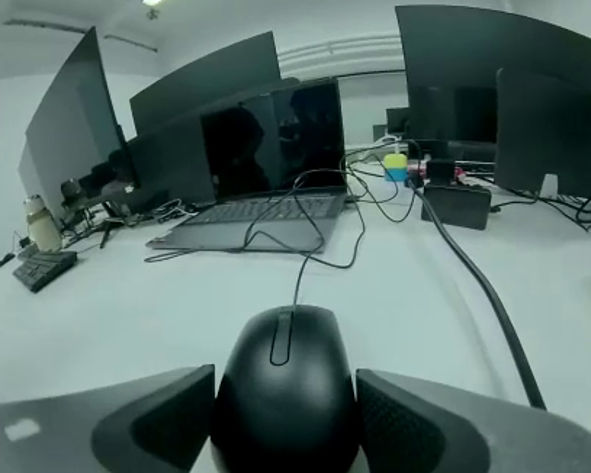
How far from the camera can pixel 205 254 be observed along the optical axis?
0.278 meters

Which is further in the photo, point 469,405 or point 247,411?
point 247,411

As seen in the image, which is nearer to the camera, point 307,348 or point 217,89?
point 307,348

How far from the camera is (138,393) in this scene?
5.5 centimetres

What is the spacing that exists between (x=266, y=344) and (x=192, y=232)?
0.298m

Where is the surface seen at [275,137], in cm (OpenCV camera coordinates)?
(-3.8, -19.7, 41.9)

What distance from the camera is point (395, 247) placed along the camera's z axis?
0.230m

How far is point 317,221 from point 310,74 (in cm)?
325.0

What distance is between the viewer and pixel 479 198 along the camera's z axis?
0.230 m

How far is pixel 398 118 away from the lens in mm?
2329

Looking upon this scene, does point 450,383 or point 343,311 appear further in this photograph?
point 343,311

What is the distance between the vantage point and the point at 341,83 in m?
2.804

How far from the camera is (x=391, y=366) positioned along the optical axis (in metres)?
0.110

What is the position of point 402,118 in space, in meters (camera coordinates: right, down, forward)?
(1.242, -1.393, 2.315)

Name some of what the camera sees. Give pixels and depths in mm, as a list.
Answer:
- bench [430, 322]: 133 mm
- computer mouse [288, 388]: 86 mm

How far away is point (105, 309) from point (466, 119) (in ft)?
2.570

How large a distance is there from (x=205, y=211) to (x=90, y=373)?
0.386 meters

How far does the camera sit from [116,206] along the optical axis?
59.7 cm
